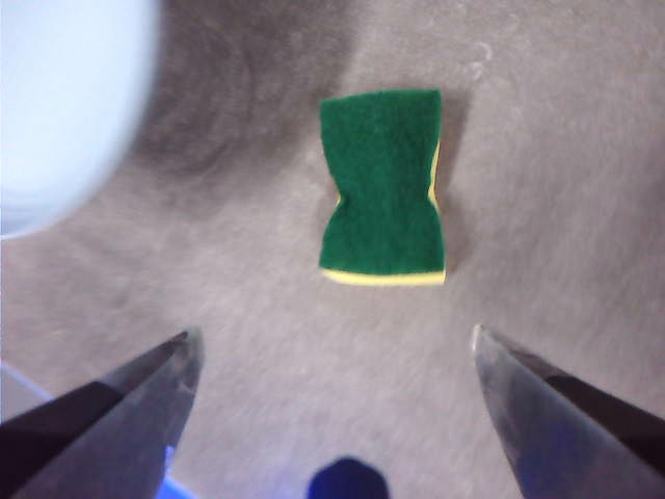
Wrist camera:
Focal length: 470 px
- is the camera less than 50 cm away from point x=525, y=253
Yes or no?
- Yes
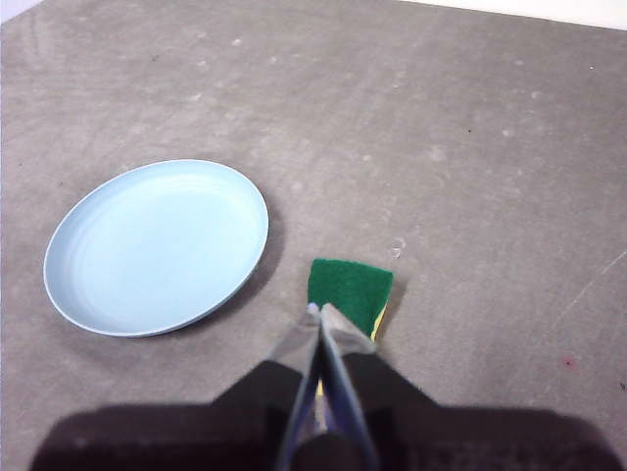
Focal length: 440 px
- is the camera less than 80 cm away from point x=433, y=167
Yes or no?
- Yes
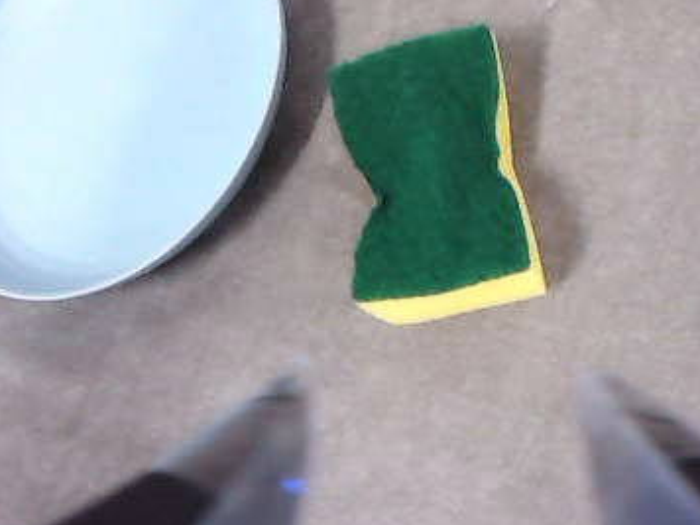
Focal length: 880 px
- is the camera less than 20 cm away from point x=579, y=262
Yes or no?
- No
